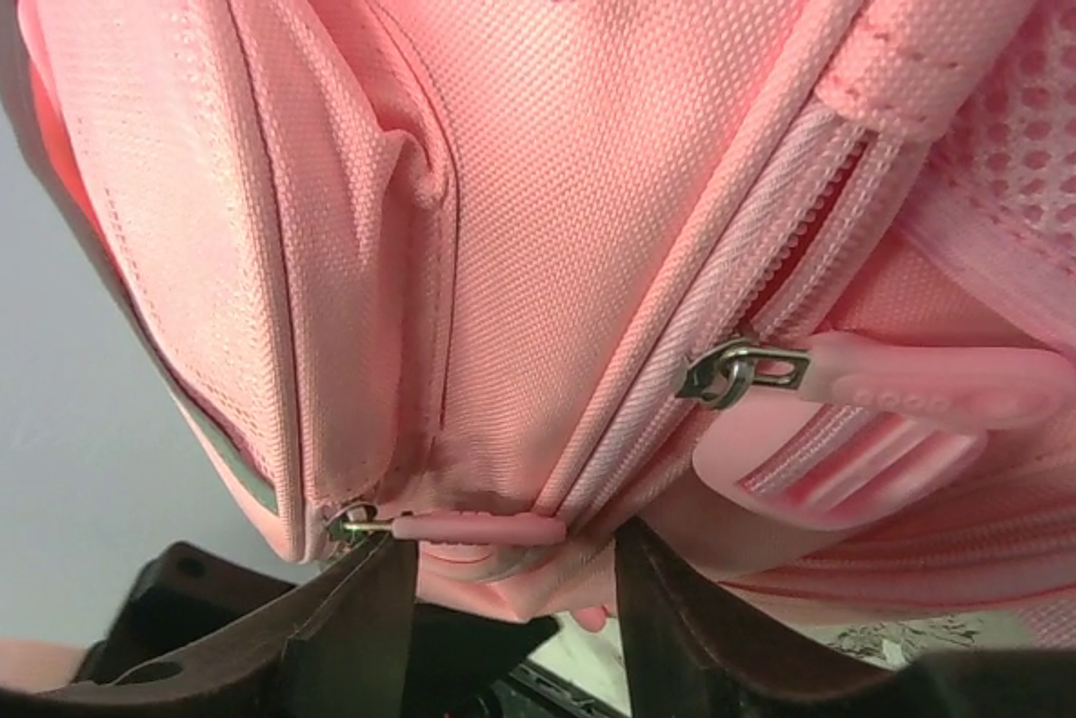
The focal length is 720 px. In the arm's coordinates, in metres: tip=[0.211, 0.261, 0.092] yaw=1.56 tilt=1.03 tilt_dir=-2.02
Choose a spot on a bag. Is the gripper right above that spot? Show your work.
Bag: at (555, 273)
Spot straight below the gripper: (514, 534)
Offset right in the picture ≈ 0.030 m
Offset up in the picture ≈ 0.063 m
Picture right, in the arm's axes = (cos(yaw), sin(yaw)) = (cos(1.56), sin(1.56)) = (0.011, 1.000)
Picture up, in the arm's axes = (-sin(yaw), cos(yaw)) = (-1.000, 0.011)
Move = offset right × picture right + offset up × picture up = 0.030 × (0.011, 1.000) + 0.063 × (-1.000, 0.011) = (-0.063, 0.031) m
Target = tip + move = (0.211, 0.261) + (-0.063, 0.031) = (0.148, 0.292) m
Length of the move = √((-0.063)² + 0.031²) = 0.070 m
Lined up (within 0.02 m)? 0.070 ≥ 0.02, so no
